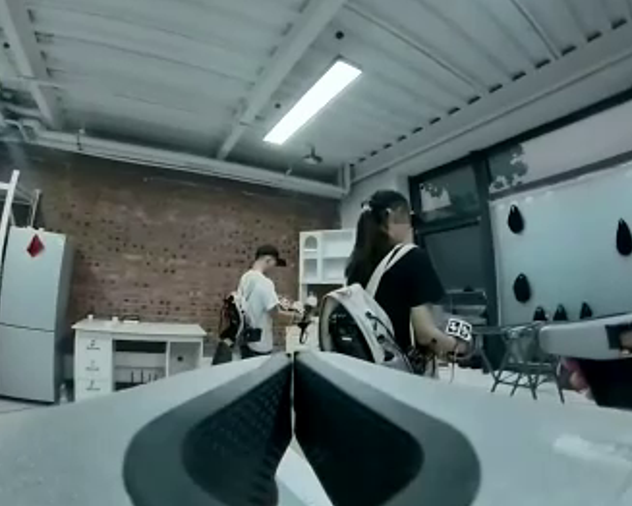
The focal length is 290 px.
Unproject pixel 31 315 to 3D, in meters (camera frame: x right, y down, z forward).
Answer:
(-2.393, 0.631, 1.877)

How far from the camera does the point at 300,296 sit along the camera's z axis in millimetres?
3789

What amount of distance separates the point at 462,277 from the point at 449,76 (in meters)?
2.137

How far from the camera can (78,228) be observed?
256.8 cm

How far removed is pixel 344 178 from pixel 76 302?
371.5cm

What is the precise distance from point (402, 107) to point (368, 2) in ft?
4.353

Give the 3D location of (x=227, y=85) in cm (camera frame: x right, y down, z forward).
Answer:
(-78.8, -148.1, 226.2)

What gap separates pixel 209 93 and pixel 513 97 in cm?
281.1

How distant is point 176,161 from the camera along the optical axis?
2.914m

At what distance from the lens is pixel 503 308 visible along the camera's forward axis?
2.815 metres

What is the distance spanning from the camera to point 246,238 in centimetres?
362.5

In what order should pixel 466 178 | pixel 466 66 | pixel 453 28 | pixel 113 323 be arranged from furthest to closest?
pixel 466 178 > pixel 113 323 > pixel 466 66 > pixel 453 28

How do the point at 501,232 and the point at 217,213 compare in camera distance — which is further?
the point at 217,213

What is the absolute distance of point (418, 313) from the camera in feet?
3.271

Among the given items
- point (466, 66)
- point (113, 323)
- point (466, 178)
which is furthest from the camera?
point (466, 178)

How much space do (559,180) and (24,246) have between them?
4871 millimetres

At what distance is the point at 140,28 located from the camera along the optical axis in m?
1.486

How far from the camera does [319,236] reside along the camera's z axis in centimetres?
371.9

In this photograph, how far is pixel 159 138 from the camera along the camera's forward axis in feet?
10.101

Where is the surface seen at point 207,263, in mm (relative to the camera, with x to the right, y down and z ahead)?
(-1275, 144, 3338)

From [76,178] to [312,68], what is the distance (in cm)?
276.2

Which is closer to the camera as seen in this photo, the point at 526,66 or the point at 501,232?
the point at 526,66

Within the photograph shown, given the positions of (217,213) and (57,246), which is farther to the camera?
(217,213)
